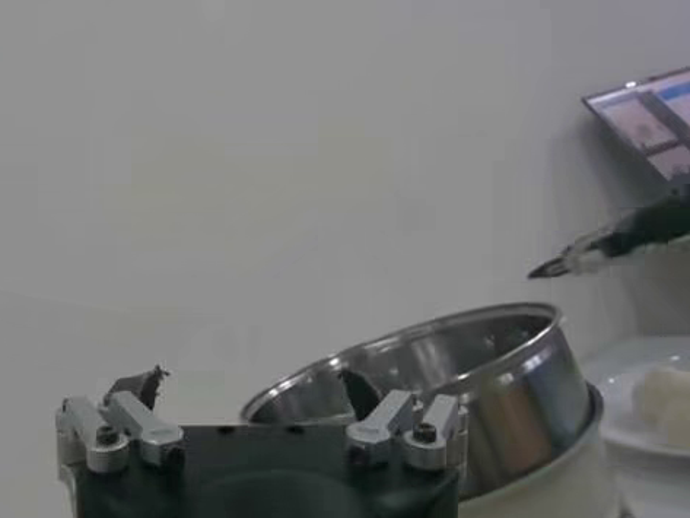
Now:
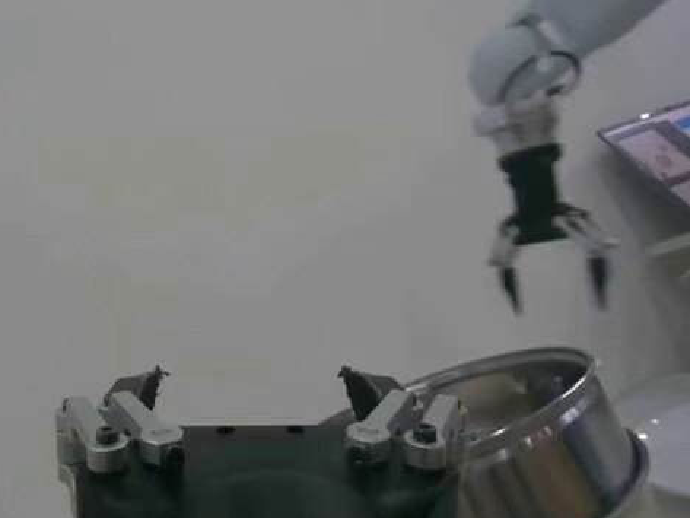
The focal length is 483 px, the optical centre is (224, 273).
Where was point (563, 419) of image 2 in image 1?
[525, 366]
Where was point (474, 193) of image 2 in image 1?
[457, 154]
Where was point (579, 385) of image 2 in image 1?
[544, 335]
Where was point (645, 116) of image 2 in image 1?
[631, 84]
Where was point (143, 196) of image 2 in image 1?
[122, 144]
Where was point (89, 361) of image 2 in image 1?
[64, 310]
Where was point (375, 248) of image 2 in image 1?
[356, 206]
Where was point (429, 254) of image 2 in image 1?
[409, 214]
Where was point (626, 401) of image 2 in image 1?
[590, 363]
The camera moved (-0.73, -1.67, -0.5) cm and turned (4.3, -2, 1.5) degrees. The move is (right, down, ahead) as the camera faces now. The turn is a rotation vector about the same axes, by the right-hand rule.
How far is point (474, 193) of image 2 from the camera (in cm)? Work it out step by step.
Same point in image 1: (457, 154)
Lens distortion: small
Corrected for the turn = (457, 154) rotated by (-4.3, 2, -1.5) degrees = (471, 184)
Parallax in y = 184 − 193 = -9 px, too small to triangulate
Depth by eye ≈ 92.4 cm
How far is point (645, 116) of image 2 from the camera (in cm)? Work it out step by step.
Same point in image 1: (631, 84)
Lens distortion: small
Corrected for the turn = (631, 84) rotated by (-4.3, 2, -1.5) degrees = (644, 109)
Parallax in y = 109 − 116 = -7 px, too small to triangulate
Depth by eye ≈ 104.0 cm
